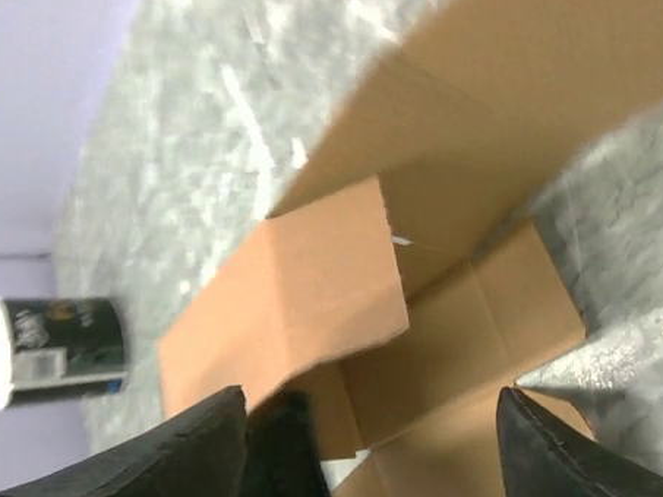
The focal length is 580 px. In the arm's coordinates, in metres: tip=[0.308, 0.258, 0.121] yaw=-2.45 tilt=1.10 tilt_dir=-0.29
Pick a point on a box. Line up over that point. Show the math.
Box: at (394, 296)
Spot straight below the gripper: (584, 373)
Offset right in the picture ≈ -0.009 m
Offset up in the picture ≈ 0.028 m
Picture right, in the arm's axes = (cos(yaw), sin(yaw)) = (cos(-2.45), sin(-2.45)) = (-0.770, -0.638)
Picture up, in the arm's axes = (-sin(yaw), cos(yaw)) = (0.638, -0.770)
Move = offset right × picture right + offset up × picture up = -0.009 × (-0.770, -0.638) + 0.028 × (0.638, -0.770) = (0.025, -0.016) m
Goal = tip + move = (0.308, 0.258) + (0.025, -0.016) = (0.333, 0.242) m
Length of the move = √(0.025² + (-0.016)²) = 0.030 m
Lined up to begin with (within 0.02 m)? 0.030 ≥ 0.02, so no
